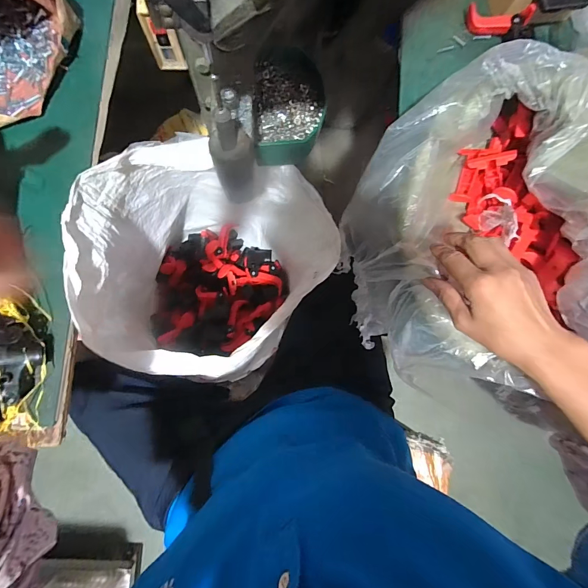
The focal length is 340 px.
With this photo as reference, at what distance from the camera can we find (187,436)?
1.572 ft

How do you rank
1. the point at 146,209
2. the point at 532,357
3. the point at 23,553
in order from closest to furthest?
the point at 23,553 → the point at 532,357 → the point at 146,209

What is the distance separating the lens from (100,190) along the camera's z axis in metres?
0.43

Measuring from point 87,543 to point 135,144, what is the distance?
3.320 ft

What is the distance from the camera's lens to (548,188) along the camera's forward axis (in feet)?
1.22

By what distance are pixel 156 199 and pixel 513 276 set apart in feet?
1.73

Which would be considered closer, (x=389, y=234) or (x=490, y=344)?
(x=490, y=344)

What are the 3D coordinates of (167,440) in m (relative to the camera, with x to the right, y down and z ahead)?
(-0.187, 0.213, 0.493)

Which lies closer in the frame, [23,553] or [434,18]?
[23,553]

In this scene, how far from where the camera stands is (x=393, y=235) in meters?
0.41

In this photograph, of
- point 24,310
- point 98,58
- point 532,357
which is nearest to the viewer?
point 532,357

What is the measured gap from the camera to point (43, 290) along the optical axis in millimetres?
421

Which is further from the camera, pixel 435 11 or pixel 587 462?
pixel 435 11

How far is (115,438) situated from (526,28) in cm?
84.2

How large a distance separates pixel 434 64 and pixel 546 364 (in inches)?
17.44

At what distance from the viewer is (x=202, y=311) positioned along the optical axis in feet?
2.39

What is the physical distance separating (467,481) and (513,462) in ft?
0.58

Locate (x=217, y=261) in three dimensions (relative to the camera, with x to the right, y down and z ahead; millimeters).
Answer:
(-174, -76, 745)

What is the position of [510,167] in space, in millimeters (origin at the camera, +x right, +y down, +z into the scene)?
(291, -172, 461)

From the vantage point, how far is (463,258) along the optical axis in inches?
13.21

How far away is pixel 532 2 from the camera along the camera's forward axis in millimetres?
455

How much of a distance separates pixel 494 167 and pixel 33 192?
24.36 inches

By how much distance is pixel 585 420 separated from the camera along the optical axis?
29.2 centimetres
